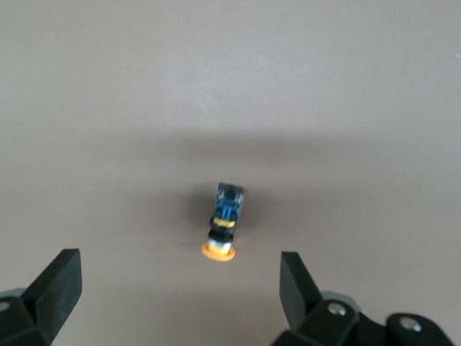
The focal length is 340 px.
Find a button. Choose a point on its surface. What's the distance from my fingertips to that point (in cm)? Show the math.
Where the fingertips would meet: at (183, 260), depth ≈ 16.4 cm
Button: at (223, 227), depth ≈ 37.6 cm
Forward = object depth - fingertip depth = 37.6 - 16.4 = 21.2 cm
Right of the fingertips ≈ 2.9 cm
Down from the fingertips ≈ 4.1 cm
Distance = √(forward² + right² + down²) = √(21.2² + 2.9² + 4.1²) = 21.8 cm
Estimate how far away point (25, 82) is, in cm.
41.5
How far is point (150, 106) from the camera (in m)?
0.41
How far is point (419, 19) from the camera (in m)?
0.37
